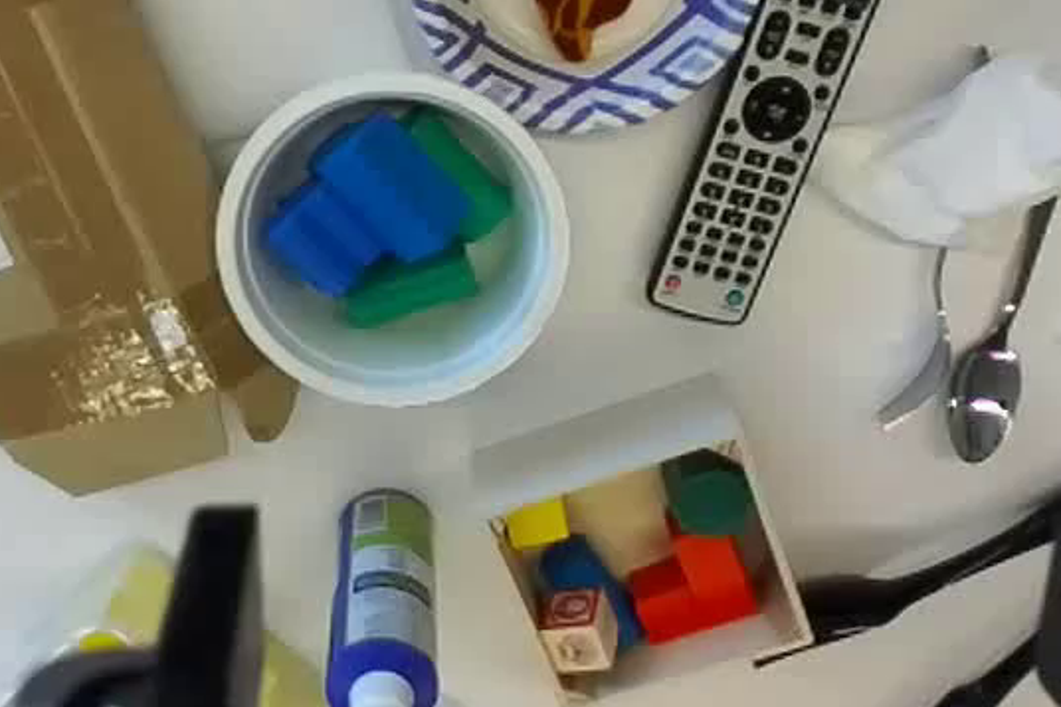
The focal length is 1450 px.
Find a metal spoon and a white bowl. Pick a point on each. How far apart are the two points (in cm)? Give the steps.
Metal spoon: pixel (984, 406), depth ≈ 71.5 cm
White bowl: pixel (533, 294), depth ≈ 65.7 cm
Gap across the image ≈ 23.4 cm
Depth gap = 71.5 − 65.7 = 5.8 cm
Total distance = √(gap across the image² + depth gap²) = √(23.4² + 5.8²) = 24.1 cm
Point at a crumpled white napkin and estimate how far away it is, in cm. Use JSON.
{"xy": [996, 145], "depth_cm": 63.5}
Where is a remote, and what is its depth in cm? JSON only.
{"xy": [780, 100], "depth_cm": 64.8}
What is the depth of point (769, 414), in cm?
74.1
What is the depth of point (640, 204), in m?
0.693
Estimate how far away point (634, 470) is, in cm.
69.1
